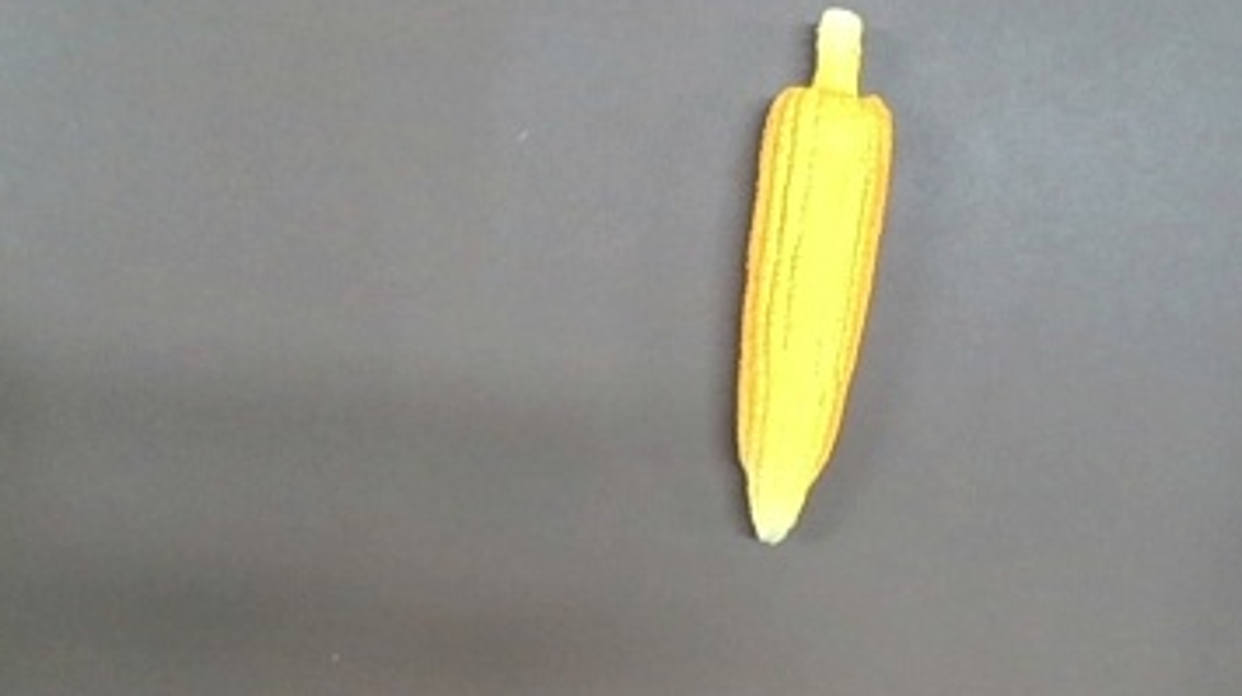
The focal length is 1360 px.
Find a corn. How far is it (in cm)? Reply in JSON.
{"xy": [827, 145], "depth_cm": 51.1}
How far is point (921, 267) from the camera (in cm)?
55.8
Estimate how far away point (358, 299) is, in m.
0.57
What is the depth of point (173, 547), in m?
0.59
